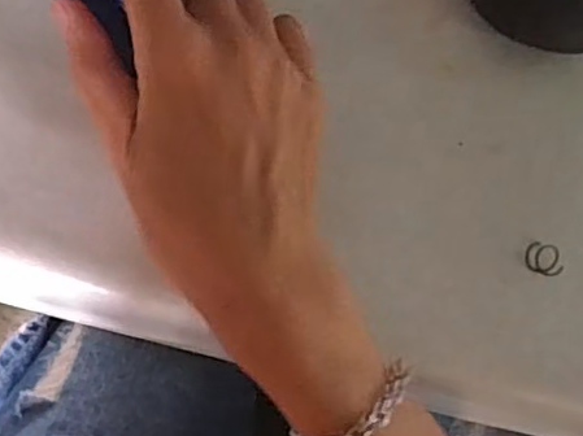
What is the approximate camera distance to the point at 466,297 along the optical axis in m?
0.309

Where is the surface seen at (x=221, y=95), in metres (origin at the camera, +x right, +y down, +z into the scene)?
(-0.024, -0.040, 0.242)

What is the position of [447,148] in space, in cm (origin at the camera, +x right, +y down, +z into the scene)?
(6.4, -2.8, 32.2)

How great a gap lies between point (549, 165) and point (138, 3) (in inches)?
7.28

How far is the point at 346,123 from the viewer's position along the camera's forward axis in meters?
0.314

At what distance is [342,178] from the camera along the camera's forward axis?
30.8 centimetres

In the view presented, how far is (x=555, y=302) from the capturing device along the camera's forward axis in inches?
12.38

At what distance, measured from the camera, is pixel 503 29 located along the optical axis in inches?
13.06

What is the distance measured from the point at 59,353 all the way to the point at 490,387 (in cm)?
27.6

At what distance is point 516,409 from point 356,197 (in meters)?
0.110

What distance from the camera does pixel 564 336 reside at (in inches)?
12.33

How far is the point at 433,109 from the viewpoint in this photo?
32.3 centimetres

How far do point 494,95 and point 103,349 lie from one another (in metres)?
0.275

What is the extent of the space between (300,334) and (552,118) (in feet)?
0.509

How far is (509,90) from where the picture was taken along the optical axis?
0.329 meters

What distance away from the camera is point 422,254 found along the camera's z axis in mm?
310

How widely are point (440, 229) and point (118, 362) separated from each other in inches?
9.15

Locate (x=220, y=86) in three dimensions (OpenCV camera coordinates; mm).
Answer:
(-24, -43, 242)
